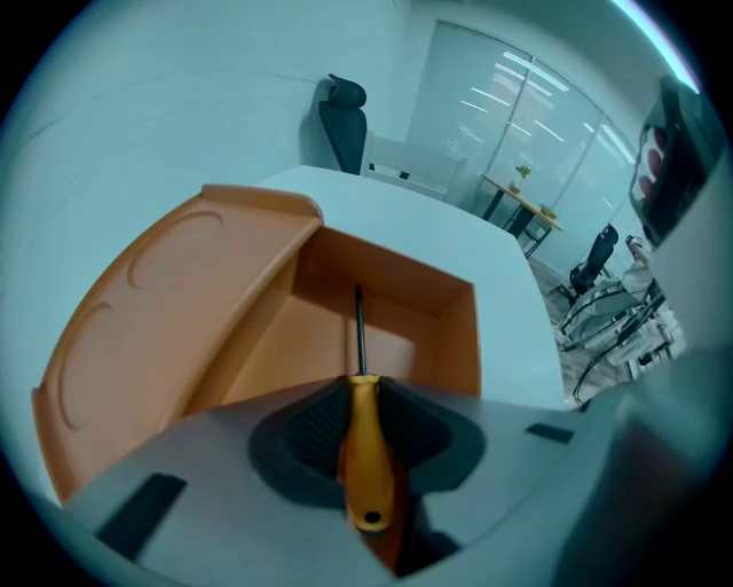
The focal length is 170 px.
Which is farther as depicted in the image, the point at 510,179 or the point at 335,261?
the point at 510,179

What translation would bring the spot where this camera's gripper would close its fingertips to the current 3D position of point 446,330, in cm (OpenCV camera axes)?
(5.8, -2.3, 2.2)

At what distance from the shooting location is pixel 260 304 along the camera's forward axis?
10.1 centimetres

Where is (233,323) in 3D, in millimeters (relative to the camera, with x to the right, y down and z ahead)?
(-61, 14, 67)

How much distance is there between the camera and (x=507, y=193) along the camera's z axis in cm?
116.4

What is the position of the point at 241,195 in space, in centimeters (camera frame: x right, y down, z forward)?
(-9.9, -7.8, 11.0)

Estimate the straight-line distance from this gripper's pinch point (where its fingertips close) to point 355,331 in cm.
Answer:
3.6

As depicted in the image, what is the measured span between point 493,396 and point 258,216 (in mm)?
241

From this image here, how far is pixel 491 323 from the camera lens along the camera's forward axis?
0.170m

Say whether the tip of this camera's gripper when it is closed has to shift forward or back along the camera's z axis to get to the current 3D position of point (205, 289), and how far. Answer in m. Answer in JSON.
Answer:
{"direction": "back", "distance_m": 0.038}

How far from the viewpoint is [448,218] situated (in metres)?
0.316

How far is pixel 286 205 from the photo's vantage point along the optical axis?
0.110 m

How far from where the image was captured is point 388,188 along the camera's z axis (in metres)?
0.357

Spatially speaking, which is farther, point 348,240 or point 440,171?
point 440,171

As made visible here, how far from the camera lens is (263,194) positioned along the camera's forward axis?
108mm

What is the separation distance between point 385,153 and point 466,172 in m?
1.904

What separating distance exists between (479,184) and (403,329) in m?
2.509

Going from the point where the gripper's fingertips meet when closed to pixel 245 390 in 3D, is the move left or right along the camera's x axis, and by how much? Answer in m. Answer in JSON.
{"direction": "left", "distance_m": 0.088}

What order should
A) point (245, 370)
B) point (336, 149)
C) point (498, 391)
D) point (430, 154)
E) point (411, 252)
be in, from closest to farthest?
point (245, 370)
point (498, 391)
point (411, 252)
point (430, 154)
point (336, 149)

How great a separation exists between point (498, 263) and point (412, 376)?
26.1 cm

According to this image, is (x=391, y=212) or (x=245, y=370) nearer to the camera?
(x=245, y=370)

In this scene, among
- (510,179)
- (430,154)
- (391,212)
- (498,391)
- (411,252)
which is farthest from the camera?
(510,179)

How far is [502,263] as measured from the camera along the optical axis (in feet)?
0.839

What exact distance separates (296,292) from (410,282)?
9.6 centimetres

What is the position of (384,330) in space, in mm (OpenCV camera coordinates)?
(15, 30, 139)

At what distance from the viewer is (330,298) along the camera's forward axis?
0.146m
